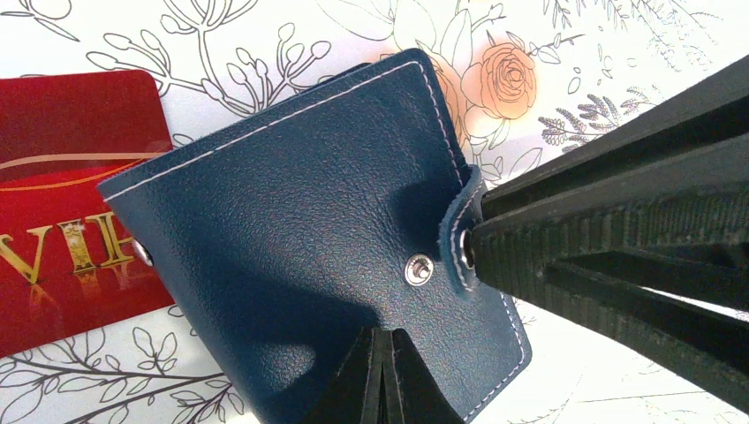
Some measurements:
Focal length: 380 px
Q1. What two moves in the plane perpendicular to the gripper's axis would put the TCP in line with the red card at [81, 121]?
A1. left by 6.5cm and up by 5.5cm

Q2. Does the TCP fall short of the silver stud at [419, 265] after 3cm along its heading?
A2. no

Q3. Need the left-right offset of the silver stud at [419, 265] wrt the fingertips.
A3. right by 0.9cm

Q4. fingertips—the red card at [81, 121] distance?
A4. 8.5cm

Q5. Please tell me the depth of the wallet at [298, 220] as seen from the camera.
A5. 8.5cm

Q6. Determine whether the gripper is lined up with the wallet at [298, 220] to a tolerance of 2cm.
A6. no

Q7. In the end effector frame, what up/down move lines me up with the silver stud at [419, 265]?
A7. up by 1.6cm

